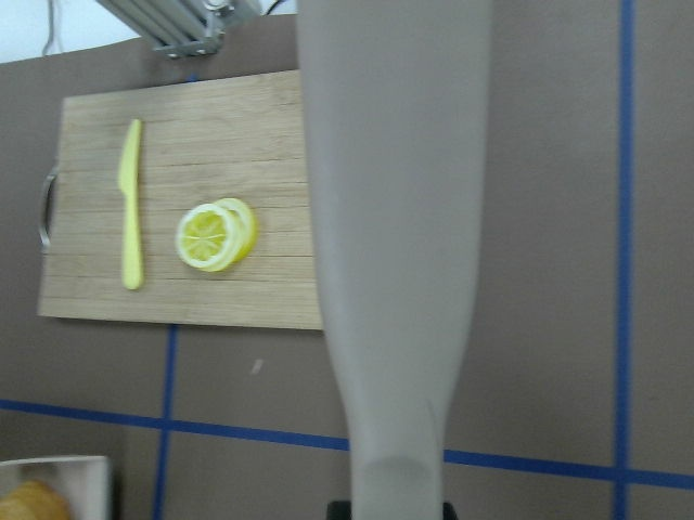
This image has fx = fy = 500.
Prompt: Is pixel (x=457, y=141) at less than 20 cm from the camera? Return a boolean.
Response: True

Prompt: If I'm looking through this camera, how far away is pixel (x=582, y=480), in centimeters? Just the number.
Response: 37

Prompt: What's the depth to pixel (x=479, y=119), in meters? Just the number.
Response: 0.14

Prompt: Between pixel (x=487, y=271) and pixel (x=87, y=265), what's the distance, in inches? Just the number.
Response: 15

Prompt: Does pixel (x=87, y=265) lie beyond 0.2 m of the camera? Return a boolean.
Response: True

